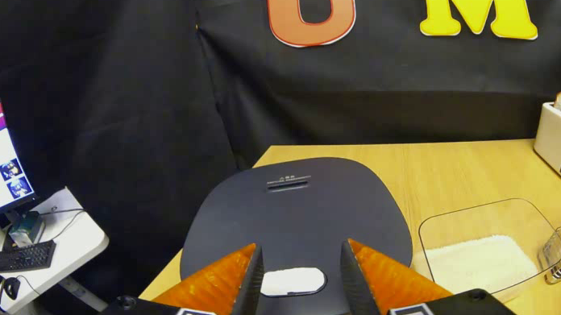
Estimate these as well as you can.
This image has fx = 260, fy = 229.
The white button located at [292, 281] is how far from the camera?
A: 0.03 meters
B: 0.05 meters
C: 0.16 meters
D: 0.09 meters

C

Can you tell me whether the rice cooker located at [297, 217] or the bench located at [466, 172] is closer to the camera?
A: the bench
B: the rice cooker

B

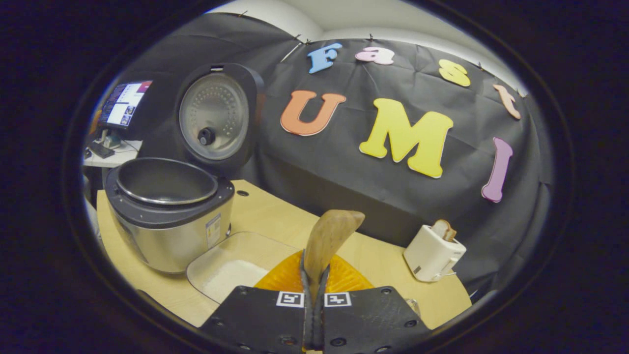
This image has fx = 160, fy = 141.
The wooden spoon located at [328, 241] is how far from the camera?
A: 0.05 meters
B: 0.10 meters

B

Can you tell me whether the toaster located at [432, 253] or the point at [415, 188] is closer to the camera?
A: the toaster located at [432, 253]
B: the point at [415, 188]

A

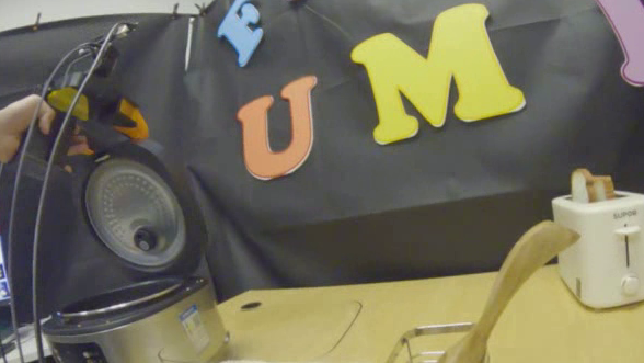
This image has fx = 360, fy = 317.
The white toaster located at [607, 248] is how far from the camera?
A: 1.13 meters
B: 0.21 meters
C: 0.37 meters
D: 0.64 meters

C

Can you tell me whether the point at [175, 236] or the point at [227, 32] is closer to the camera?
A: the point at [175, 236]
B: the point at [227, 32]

A

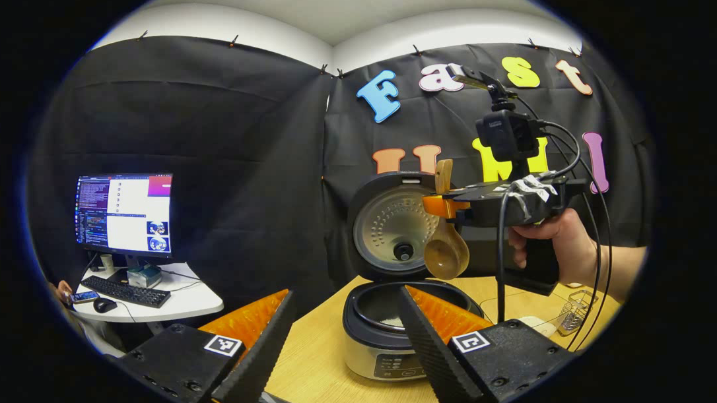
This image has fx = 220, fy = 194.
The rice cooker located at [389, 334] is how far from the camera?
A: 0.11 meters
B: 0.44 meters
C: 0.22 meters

C

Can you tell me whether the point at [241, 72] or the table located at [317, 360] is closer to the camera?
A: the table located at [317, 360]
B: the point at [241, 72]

A

